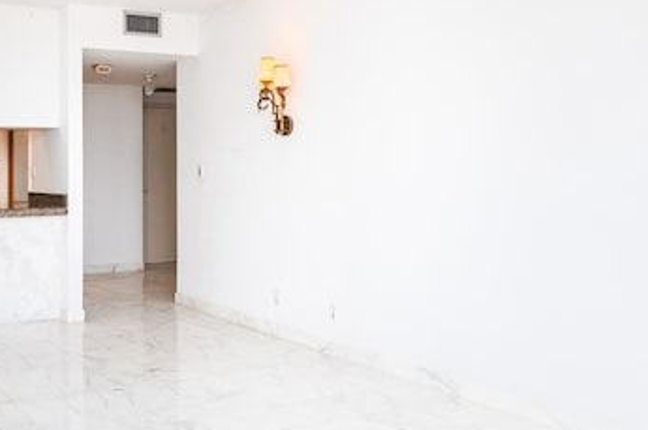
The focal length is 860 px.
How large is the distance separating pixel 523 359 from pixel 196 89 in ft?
14.2

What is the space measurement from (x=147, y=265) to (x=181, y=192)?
325 centimetres

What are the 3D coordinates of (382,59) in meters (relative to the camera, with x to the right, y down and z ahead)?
(0.35, -0.94, 5.18)

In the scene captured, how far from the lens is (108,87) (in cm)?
1011

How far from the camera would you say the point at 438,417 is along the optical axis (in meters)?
4.25

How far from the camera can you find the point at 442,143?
4685 millimetres

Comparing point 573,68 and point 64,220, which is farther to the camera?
point 64,220

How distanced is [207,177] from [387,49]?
8.87ft

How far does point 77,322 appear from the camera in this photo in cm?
703

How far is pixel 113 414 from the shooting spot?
14.3ft

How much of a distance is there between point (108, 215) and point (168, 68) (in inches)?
101

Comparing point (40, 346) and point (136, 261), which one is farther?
point (136, 261)

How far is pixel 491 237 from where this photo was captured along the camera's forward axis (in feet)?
14.3

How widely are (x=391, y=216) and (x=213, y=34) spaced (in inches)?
115

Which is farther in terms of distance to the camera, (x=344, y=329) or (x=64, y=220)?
(x=64, y=220)

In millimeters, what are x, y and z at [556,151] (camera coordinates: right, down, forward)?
(1080, -296, 3957)

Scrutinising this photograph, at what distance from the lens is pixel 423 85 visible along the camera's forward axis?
4827 mm

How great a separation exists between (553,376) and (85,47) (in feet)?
15.6

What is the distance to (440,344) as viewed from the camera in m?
4.74

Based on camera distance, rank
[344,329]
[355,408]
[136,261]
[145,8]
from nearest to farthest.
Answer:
1. [355,408]
2. [344,329]
3. [145,8]
4. [136,261]

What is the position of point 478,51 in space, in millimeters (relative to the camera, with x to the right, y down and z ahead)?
(798, -847, 4416)

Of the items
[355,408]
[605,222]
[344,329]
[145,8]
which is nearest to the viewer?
[605,222]

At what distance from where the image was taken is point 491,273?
4.38m
